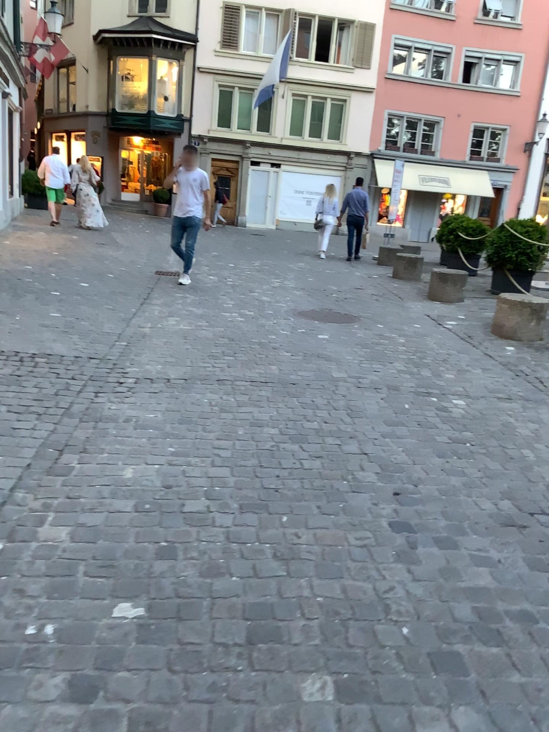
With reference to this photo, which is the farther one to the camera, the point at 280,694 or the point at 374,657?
the point at 374,657

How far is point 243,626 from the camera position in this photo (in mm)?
1753

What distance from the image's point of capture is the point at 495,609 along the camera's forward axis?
1.92m

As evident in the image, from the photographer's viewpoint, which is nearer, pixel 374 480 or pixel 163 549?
pixel 163 549

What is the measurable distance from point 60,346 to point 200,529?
2.66m

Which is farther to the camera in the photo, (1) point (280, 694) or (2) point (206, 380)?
(2) point (206, 380)

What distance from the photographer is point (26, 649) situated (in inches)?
63.8

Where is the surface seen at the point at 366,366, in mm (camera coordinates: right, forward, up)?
(710, 4621, -62)

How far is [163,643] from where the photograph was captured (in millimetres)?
1670

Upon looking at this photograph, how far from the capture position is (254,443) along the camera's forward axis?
3.05 metres

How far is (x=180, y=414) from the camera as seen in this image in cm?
338

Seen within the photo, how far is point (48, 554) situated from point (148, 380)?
6.40 feet

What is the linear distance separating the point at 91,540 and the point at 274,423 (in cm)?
140

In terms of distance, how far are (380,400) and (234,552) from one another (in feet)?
6.49

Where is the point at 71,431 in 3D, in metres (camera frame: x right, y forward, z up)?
(-1.02, 3.04, -0.37)

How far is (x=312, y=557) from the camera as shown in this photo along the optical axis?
211 cm

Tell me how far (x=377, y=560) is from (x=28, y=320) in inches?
149

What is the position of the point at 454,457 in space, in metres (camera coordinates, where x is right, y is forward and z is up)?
(0.93, 3.09, -0.51)

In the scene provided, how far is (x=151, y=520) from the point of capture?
227 centimetres

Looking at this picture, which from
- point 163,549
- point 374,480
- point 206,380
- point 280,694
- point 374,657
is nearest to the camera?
point 280,694

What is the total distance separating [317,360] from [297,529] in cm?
245

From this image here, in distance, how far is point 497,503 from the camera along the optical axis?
264cm

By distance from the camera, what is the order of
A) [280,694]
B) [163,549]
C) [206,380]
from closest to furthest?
1. [280,694]
2. [163,549]
3. [206,380]
